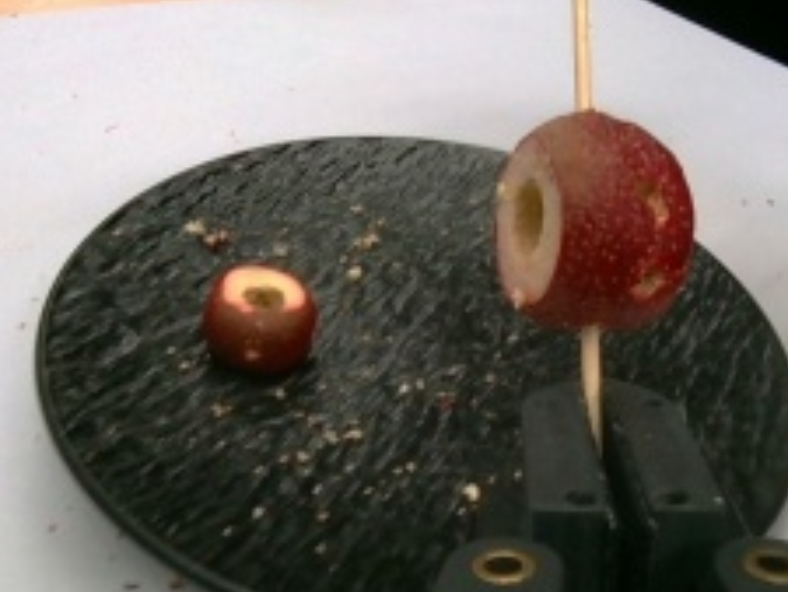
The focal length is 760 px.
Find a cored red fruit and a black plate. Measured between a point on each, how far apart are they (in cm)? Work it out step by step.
Cored red fruit: at (597, 218), depth ~ 8.2 cm
Black plate: at (292, 481), depth ~ 17.9 cm
Offset across the image ~ 7.2 cm
Depth offset = 17.9 - 8.2 = 9.7 cm
Total distance = sqrt(offset across the image**2 + depth offset**2) = sqrt(7.2**2 + 9.7**2) = 12.1 cm
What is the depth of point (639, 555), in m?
0.075
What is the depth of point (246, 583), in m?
0.147
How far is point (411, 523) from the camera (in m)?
0.177
